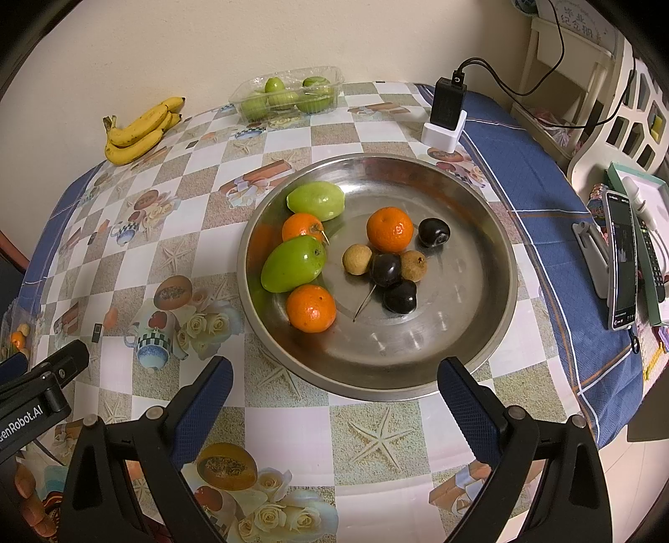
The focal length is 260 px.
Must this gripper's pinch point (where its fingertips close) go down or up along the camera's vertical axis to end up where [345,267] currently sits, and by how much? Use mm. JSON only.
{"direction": "up", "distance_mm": 52}

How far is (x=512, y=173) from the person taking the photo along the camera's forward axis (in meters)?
0.27

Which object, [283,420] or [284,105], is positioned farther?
[284,105]

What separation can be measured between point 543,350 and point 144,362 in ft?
1.23

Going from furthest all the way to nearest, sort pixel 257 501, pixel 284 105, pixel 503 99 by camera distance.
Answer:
pixel 503 99 → pixel 284 105 → pixel 257 501

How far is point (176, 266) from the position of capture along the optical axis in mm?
240

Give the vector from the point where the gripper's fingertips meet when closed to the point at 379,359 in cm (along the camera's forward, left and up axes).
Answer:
(5.6, -3.4, -1.8)

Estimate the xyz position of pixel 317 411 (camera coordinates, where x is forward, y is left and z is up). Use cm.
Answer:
(17.1, 1.2, -9.1)

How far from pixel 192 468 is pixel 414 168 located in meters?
0.35

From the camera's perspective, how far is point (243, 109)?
12.90 inches

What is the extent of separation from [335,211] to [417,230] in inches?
3.19

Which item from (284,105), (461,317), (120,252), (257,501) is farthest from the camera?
(284,105)

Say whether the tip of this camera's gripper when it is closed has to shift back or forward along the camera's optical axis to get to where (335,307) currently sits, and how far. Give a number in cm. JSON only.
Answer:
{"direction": "forward", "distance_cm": 5.7}

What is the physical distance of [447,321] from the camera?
0.19m

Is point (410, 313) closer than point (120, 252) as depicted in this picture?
Yes

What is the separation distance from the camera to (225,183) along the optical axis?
11.28 inches

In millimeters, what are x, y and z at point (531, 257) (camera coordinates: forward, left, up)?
(211, -210, 31)

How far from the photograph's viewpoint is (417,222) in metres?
0.24

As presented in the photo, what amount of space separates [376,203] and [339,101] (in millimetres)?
270

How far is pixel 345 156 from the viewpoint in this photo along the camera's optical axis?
0.792ft

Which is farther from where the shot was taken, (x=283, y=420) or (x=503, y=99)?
(x=503, y=99)

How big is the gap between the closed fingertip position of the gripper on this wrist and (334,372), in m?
0.04

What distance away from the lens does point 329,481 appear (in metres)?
0.14

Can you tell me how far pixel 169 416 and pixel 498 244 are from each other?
0.25 m

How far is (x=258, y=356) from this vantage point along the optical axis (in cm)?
19.3

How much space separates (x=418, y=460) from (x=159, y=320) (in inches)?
10.17

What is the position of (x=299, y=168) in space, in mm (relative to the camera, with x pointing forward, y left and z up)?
(284, 41, 142)
